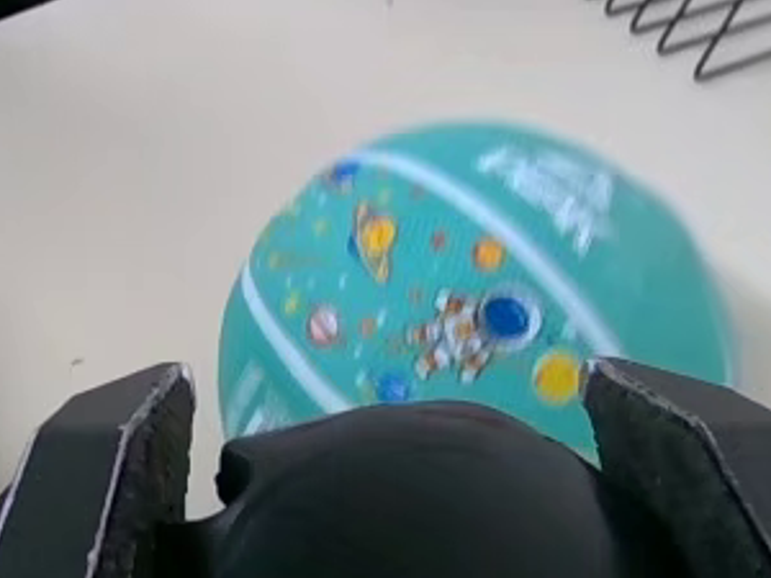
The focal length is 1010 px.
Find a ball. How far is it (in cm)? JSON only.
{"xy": [471, 260], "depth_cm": 27.3}
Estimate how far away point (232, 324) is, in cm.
32.2
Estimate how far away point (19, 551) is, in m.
0.066
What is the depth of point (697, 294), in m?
0.284
